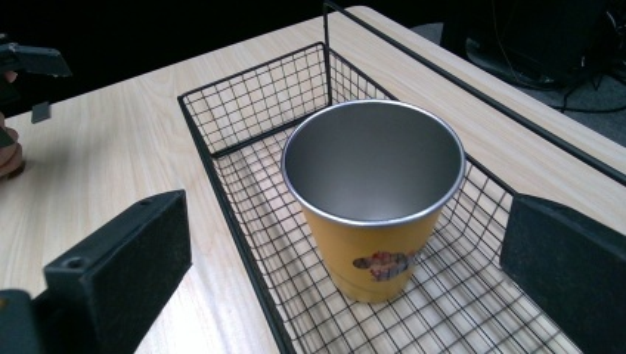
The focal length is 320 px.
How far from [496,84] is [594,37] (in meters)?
1.276

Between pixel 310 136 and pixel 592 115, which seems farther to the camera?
pixel 592 115

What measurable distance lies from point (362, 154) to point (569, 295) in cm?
14.4

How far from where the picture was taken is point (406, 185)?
0.204 m

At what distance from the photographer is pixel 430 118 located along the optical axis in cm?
16.4

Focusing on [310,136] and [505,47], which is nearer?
[310,136]

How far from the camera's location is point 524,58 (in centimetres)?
134.9

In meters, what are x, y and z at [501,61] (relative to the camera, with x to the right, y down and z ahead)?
(0.842, -0.517, 1.422)

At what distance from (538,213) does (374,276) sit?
0.112 meters

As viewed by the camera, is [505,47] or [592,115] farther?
[505,47]

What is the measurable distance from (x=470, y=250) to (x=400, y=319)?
7.6cm

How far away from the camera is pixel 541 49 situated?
4.221 ft

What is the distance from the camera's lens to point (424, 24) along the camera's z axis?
1.470 m

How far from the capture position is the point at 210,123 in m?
0.375

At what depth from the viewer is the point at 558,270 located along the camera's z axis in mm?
70

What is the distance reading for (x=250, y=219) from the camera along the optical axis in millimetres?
278

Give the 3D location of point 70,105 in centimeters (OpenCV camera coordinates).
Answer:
(-33.4, -9.9, 43.9)

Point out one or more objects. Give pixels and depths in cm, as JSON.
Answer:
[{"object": "cup", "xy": [372, 251], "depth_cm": 14.7}]
